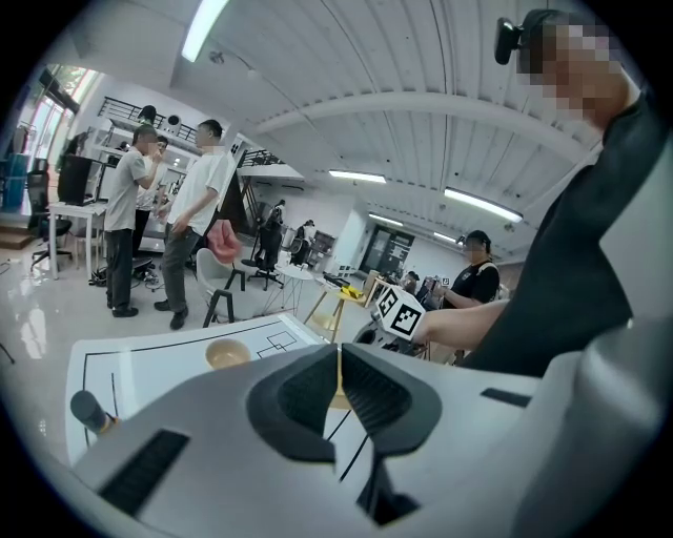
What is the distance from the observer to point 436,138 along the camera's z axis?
1486 millimetres

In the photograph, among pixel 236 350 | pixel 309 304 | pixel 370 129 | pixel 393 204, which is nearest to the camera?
pixel 236 350

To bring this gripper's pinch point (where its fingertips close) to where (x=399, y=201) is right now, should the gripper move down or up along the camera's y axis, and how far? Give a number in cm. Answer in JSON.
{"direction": "up", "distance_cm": 182.6}

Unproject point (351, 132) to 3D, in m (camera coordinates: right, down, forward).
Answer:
(0.218, -2.105, 2.038)

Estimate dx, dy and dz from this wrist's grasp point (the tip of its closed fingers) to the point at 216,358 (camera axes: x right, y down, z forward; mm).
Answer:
(-333, 192, 220)

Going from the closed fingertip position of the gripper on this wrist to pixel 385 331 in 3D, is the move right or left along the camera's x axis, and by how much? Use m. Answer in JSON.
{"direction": "right", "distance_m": 0.088}

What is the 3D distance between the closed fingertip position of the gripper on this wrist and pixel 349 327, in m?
2.521

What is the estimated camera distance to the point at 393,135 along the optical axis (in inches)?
69.39

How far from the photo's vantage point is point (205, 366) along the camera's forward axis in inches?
11.92

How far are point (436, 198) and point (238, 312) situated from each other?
3843 mm

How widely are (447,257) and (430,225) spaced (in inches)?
43.66

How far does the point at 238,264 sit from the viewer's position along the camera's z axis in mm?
3051

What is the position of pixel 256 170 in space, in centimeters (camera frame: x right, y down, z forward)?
(-305.0, -362.7, 502.2)

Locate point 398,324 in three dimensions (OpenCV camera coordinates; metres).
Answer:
(0.112, 0.105, 0.275)

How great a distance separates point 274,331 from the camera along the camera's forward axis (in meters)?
0.575

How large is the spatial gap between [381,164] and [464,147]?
1540 mm

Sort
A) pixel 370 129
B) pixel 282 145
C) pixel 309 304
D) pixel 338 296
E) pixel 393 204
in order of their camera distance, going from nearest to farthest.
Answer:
pixel 338 296
pixel 370 129
pixel 309 304
pixel 282 145
pixel 393 204

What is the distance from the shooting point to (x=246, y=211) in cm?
540.4

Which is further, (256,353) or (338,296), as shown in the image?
(338,296)

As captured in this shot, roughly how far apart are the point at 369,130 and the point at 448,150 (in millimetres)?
1138

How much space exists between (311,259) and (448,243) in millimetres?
4226

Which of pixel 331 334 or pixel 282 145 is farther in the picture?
pixel 282 145

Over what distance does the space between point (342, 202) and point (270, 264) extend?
9.878 feet

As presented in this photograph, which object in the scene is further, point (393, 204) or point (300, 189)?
point (300, 189)

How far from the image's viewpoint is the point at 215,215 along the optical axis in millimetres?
1923

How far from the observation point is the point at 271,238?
7.744 feet

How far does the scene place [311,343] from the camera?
1.975ft
